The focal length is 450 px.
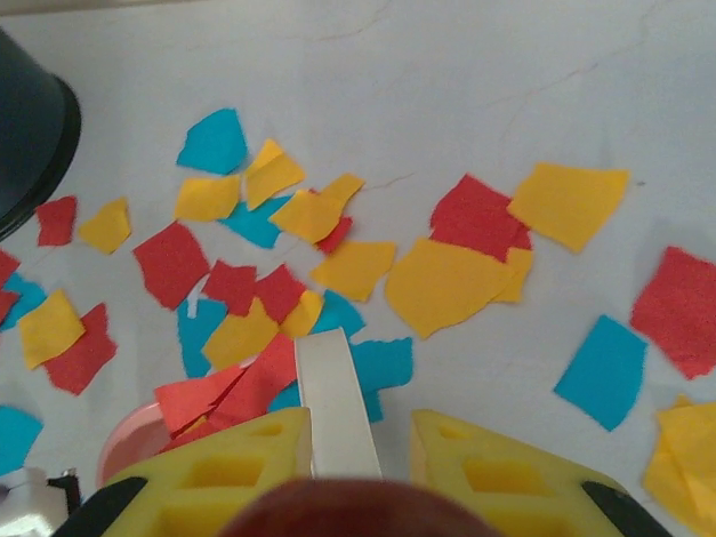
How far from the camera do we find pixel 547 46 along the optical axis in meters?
0.361

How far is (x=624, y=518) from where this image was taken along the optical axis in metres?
0.057

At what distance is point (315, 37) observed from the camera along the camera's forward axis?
417 millimetres

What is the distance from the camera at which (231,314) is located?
317 millimetres

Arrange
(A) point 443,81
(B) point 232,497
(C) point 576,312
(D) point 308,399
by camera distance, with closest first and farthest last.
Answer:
(B) point 232,497, (D) point 308,399, (C) point 576,312, (A) point 443,81

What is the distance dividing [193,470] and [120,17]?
57.3 centimetres

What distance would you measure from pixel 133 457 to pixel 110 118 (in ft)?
1.049

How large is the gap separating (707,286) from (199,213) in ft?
1.154

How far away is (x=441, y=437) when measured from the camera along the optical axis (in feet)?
0.258

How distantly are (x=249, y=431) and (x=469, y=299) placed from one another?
0.747ft

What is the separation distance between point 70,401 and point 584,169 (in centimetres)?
39.7

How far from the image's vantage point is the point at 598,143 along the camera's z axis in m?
0.317

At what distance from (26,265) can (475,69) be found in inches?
16.07

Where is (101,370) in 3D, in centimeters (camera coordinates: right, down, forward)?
(-18.5, 7.4, 32.0)

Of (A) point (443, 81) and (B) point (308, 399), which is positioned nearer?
(B) point (308, 399)

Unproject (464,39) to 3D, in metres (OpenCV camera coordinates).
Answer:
(0.090, -0.195, 0.381)

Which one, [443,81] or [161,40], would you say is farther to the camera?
[161,40]

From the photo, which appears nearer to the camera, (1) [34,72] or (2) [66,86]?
(1) [34,72]

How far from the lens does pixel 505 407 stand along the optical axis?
26.0 centimetres

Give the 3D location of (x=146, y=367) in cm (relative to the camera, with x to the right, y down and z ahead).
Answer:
(-14.9, 7.0, 31.4)

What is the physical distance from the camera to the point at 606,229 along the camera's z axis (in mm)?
291

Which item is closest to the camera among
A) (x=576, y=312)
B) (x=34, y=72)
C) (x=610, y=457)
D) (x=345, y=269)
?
(x=610, y=457)

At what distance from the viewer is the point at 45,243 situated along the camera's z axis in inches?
14.85
